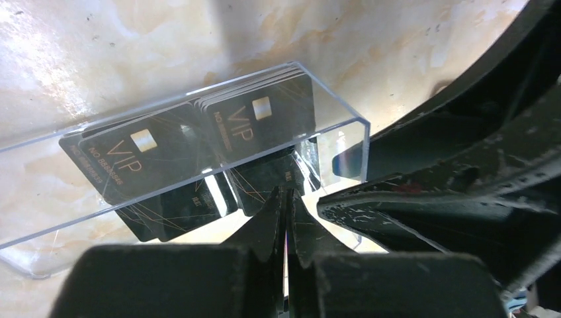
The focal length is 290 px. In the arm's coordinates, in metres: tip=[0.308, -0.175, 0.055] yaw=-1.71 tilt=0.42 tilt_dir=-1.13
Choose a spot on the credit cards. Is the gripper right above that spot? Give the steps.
Credit cards: at (261, 122)
Going straight down, the gripper lands at: (268, 163)
Offset right in the picture: about -0.003 m
Offset up in the picture: about 0.032 m
Picture right, in the arm's axes = (cos(yaw), sin(yaw)) = (cos(-1.71), sin(-1.71)) = (-0.139, -0.990)
Picture up, in the arm's axes = (-sin(yaw), cos(yaw)) = (0.990, -0.139)
Move = offset right * picture right + offset up * picture up = -0.003 * (-0.139, -0.990) + 0.032 * (0.990, -0.139) = (0.032, -0.001) m
New position = tip + move = (0.308, -0.175) + (0.032, -0.001) = (0.340, -0.176) m
Length of the move = sqrt(0.032^2 + (-0.001)^2) = 0.032 m
Lined up (within 0.02 m)? 0.032 >= 0.02, so no
